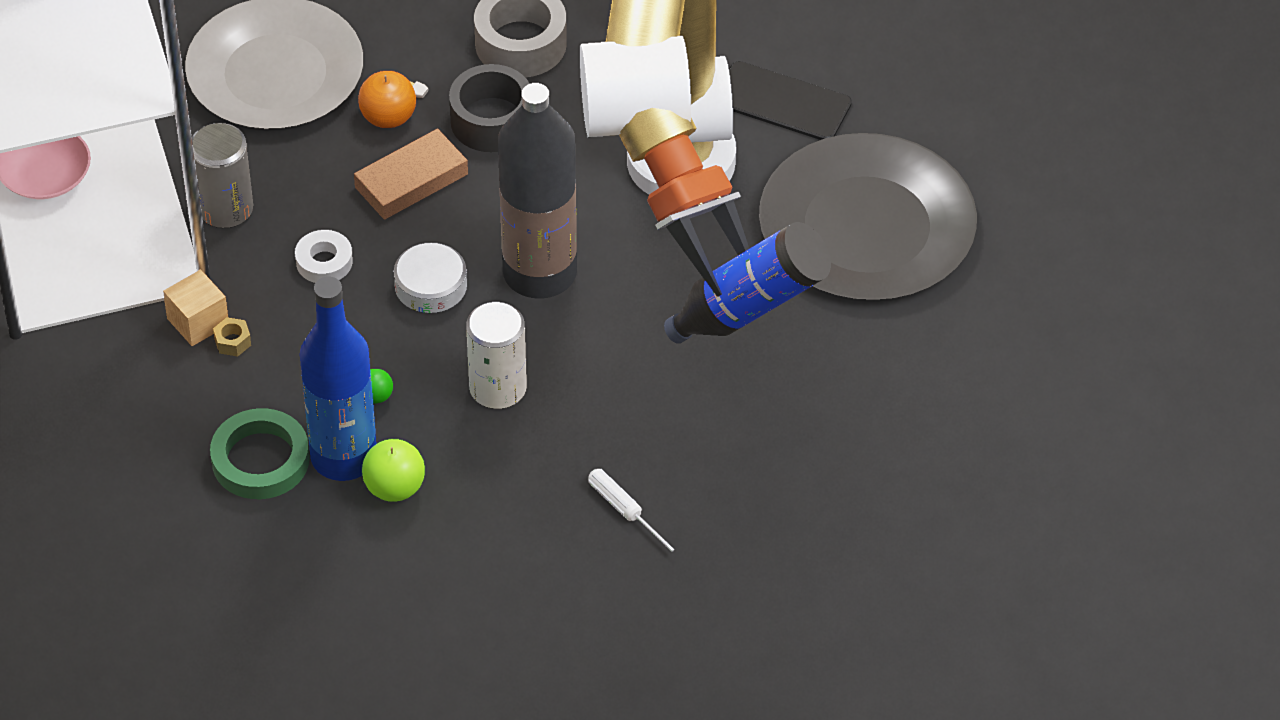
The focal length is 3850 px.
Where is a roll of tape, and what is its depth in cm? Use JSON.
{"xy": [269, 480], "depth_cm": 433.4}
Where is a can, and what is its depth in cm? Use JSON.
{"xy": [496, 355], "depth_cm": 434.4}
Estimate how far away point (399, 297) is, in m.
4.52
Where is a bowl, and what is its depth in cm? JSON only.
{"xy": [45, 168], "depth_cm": 463.7}
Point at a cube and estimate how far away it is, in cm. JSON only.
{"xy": [195, 307], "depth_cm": 445.1}
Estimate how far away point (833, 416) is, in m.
4.42
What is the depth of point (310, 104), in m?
4.70
